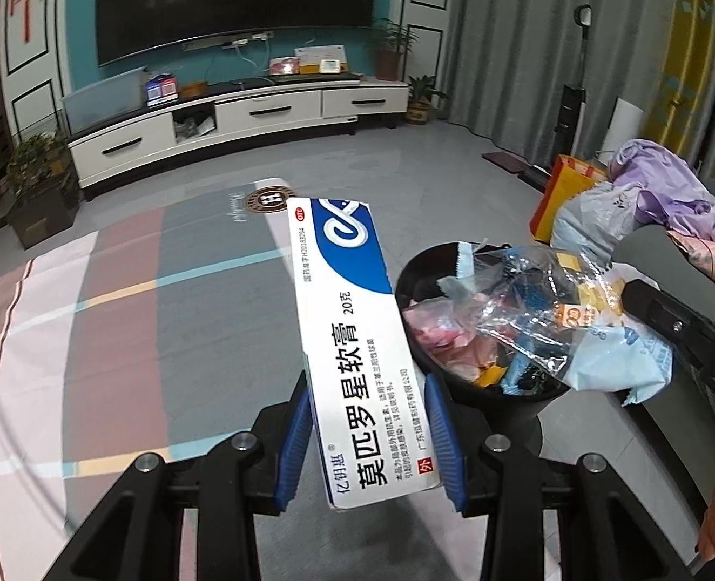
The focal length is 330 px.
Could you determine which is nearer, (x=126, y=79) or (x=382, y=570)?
(x=382, y=570)

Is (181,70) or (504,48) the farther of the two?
(504,48)

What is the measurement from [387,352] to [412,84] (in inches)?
98.57

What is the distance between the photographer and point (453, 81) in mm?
2158

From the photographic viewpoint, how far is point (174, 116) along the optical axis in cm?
137.2

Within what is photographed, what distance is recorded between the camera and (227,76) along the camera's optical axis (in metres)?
1.547

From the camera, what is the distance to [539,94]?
1.610m

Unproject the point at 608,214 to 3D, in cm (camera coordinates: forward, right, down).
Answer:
(73.7, 72.0, -22.6)

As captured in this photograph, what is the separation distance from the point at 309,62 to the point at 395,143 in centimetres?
77.7

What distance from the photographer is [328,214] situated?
15.2cm

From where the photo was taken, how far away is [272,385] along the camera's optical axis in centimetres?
26.1

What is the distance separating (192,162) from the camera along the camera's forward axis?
5.257ft

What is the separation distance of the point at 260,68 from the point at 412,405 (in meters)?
2.123

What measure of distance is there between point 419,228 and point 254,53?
147.8cm

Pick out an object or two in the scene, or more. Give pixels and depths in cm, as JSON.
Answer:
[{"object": "ointment box", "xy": [353, 339], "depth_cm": 12.0}]

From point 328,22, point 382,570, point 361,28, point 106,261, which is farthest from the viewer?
point 361,28

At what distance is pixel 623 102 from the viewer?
989 millimetres

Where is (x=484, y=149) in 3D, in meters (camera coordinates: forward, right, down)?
(1.985, 0.846, -0.959)
